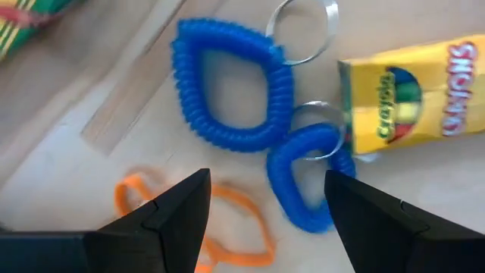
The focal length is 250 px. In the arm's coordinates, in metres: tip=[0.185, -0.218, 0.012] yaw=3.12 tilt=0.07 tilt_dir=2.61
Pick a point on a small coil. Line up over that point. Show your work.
Small coil: pixel (304, 182)
Where the gripper would land: (266, 180)
Error right in the picture ≈ 0.021 m
Error up in the picture ≈ -0.009 m
Picture right, in the arm's axes = (cos(yaw), sin(yaw)) = (cos(3.12), sin(3.12)) = (-1.000, 0.022)
Picture up, in the arm's axes = (-sin(yaw), cos(yaw)) = (-0.022, -1.000)
Move = error right * picture right + error up * picture up = 0.021 * (-1.000, 0.022) + (-0.009) * (-0.022, -1.000) = (-0.021, 0.009) m
Goal = tip + move = (0.185, -0.218) + (-0.021, 0.009) = (0.164, -0.209) m
Length of the move = sqrt((-0.021)^2 + 0.009^2) = 0.023 m
Already lined up (within 0.02 m)? 0.023 >= 0.02, so no
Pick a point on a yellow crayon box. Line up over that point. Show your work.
Yellow crayon box: pixel (413, 98)
Where the gripper would land: (266, 180)
Error right in the picture ≈ 0.054 m
Error up in the picture ≈ 0.038 m
Picture right, in the arm's axes = (cos(yaw), sin(yaw)) = (cos(3.12), sin(3.12)) = (-1.000, 0.022)
Picture up, in the arm's axes = (-sin(yaw), cos(yaw)) = (-0.022, -1.000)
Move = error right * picture right + error up * picture up = 0.054 * (-1.000, 0.022) + 0.038 * (-0.022, -1.000) = (-0.055, -0.037) m
Goal = tip + move = (0.185, -0.218) + (-0.055, -0.037) = (0.130, -0.255) m
Length of the move = sqrt((-0.055)^2 + (-0.037)^2) = 0.066 m
Already lined up (within 0.02 m)? 0.066 >= 0.02, so no
